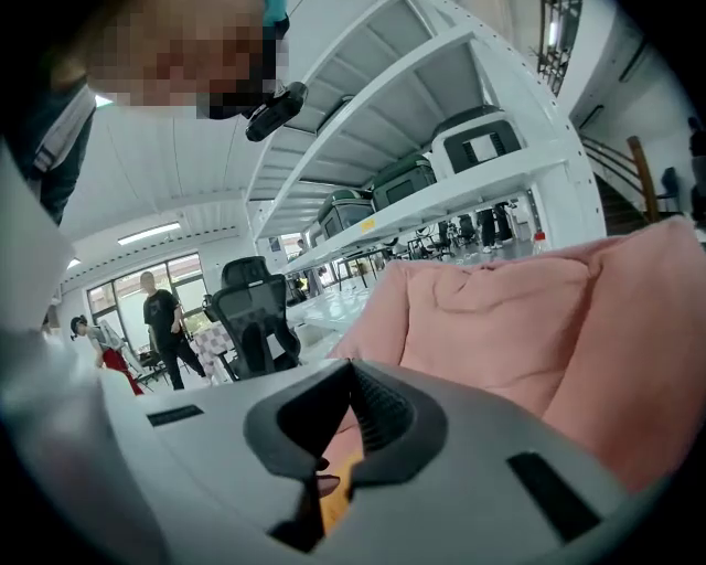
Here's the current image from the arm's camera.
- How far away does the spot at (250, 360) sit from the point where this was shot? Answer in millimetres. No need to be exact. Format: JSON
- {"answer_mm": 912}
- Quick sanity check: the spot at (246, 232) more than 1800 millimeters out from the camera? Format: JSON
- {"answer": true}
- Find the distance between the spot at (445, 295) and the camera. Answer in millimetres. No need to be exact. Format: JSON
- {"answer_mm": 288}
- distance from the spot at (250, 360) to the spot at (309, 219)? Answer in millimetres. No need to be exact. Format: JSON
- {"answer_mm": 1271}
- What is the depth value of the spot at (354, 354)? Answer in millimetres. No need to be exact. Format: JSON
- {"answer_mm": 446}
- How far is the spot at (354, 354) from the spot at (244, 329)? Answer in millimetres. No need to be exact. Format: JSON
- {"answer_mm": 814}
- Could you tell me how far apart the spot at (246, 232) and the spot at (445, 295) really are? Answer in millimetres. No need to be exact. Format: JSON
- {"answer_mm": 5310}
